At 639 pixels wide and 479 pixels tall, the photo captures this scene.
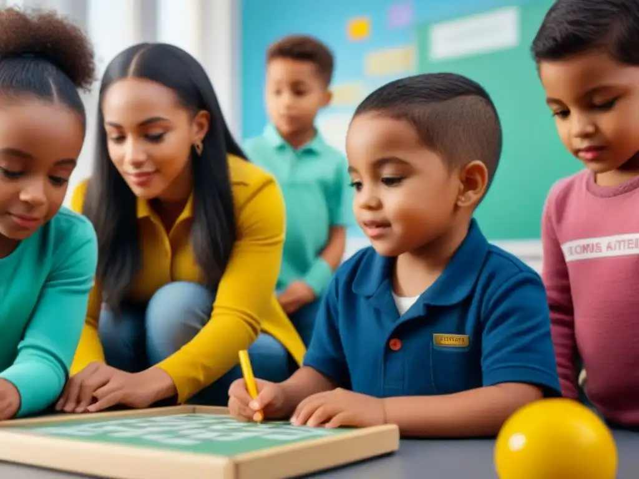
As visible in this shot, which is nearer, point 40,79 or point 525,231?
point 40,79

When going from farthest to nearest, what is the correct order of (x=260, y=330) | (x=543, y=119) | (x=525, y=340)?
(x=543, y=119) > (x=260, y=330) > (x=525, y=340)

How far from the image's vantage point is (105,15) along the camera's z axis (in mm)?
2164

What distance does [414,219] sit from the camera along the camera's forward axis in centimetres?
93

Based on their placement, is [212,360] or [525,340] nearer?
[525,340]

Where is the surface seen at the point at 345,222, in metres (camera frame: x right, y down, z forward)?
(0.07, -0.05, 2.29)

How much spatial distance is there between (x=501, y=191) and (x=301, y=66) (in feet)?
2.36

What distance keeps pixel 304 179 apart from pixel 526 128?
733 millimetres

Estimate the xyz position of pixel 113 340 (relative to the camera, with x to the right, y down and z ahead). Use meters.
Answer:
(-0.35, 0.17, 1.39)

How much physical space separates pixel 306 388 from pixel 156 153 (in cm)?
50

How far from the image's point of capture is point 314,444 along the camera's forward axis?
0.69 meters

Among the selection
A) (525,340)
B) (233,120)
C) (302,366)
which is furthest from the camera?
(233,120)

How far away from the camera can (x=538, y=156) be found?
2.42 meters

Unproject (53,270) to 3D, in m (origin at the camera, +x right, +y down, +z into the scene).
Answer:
(-0.36, 0.04, 1.11)

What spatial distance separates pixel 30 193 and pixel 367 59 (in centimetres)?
191

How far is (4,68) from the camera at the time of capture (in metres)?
1.02

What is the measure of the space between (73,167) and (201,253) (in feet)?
1.14

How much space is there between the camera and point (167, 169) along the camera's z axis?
1.31 meters

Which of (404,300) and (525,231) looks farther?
(525,231)

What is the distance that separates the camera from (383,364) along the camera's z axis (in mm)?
969

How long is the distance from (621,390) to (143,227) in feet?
2.63

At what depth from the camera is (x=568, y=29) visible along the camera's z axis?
973 mm

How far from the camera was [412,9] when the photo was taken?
8.63ft
